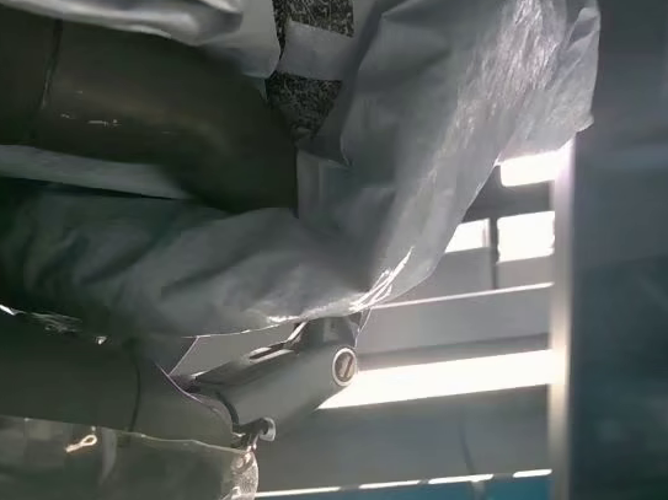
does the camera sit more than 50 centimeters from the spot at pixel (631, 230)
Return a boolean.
False
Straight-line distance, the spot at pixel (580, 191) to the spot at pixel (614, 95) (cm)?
6 centimeters.
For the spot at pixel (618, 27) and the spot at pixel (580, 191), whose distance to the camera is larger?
The spot at pixel (580, 191).
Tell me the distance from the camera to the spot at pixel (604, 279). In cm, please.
38 centimeters.
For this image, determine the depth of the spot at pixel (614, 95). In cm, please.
32 centimeters.
